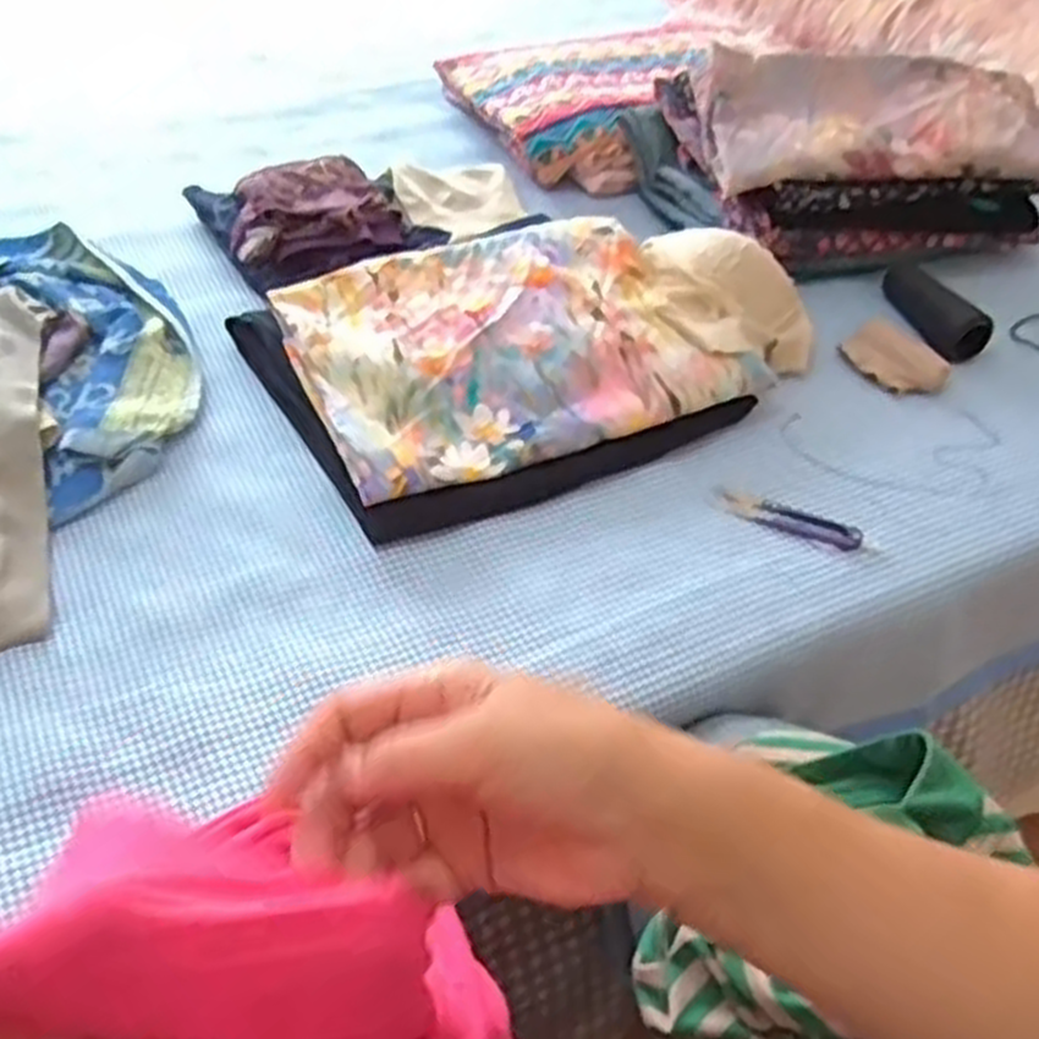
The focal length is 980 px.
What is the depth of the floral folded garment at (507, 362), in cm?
71.1
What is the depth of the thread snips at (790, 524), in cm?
65.3
